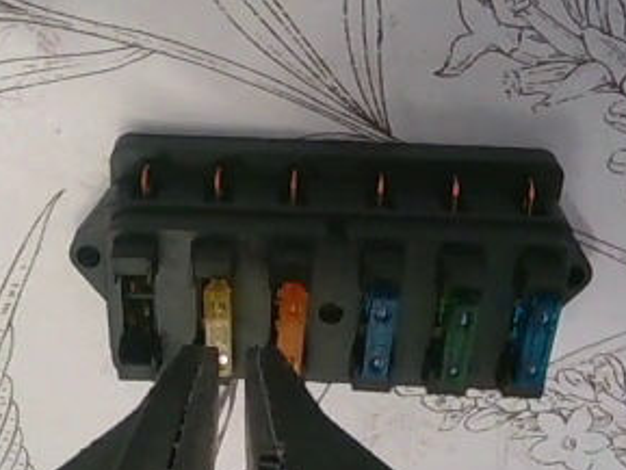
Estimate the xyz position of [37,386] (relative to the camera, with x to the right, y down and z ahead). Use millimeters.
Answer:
(-70, 39, 211)

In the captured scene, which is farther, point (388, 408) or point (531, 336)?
point (388, 408)

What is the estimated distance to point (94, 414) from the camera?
0.215m

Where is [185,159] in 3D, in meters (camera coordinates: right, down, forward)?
(-0.027, -0.016, 0.176)

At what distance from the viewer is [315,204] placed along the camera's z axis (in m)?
0.172

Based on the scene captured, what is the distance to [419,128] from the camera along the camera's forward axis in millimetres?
183

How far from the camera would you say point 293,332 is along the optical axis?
168 mm

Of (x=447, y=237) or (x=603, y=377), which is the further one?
(x=603, y=377)

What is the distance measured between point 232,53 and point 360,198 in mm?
40

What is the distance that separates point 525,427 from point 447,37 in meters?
0.102

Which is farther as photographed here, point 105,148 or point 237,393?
point 237,393

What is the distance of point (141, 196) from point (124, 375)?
3.8 centimetres

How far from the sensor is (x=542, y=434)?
21.9cm

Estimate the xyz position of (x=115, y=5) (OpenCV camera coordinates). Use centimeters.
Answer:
(-4.0, -4.6, 17.0)

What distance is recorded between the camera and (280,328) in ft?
0.557

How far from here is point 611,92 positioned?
0.592 feet

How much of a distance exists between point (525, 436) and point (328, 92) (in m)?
0.103

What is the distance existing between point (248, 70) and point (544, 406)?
0.111m

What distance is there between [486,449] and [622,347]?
0.140 feet

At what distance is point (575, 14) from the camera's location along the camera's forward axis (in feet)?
0.569

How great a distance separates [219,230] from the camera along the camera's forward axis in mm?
166
